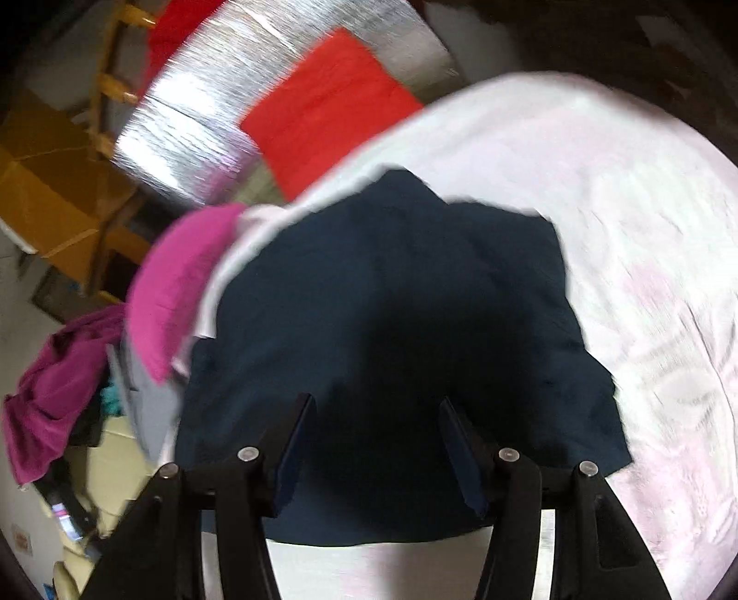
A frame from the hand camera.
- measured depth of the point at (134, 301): 48 centimeters
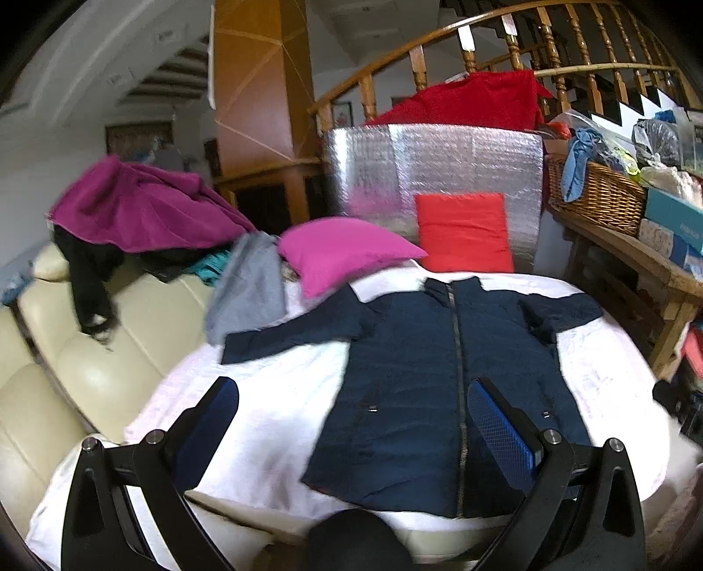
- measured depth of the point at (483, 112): 86 centimeters
